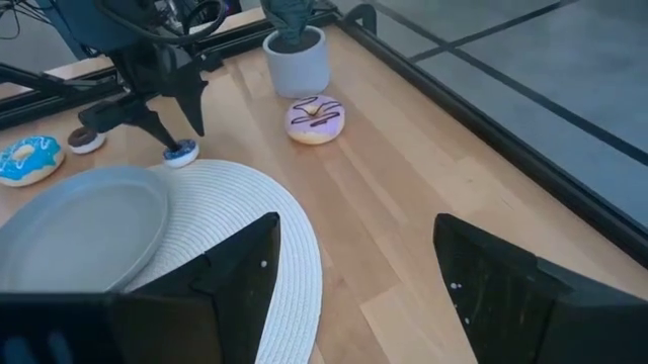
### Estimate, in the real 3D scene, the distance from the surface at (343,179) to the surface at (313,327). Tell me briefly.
About 17.5 centimeters, straight-line.

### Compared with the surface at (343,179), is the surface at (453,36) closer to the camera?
No.

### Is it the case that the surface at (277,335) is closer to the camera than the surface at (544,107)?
Yes.

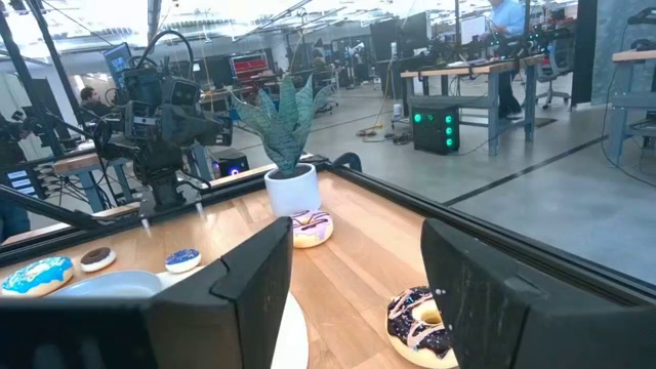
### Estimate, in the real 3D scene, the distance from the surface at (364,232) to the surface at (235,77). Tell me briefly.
About 439.1 centimeters, straight-line.

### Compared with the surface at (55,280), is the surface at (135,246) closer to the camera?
No.

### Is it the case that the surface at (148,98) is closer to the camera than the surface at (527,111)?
Yes.

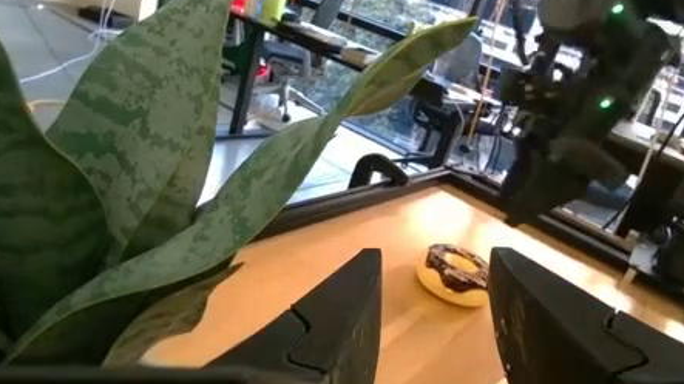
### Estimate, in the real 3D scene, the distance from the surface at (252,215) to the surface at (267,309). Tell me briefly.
About 29.4 centimeters, straight-line.

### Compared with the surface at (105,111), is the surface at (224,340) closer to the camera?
No.

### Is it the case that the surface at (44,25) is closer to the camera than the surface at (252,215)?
No.

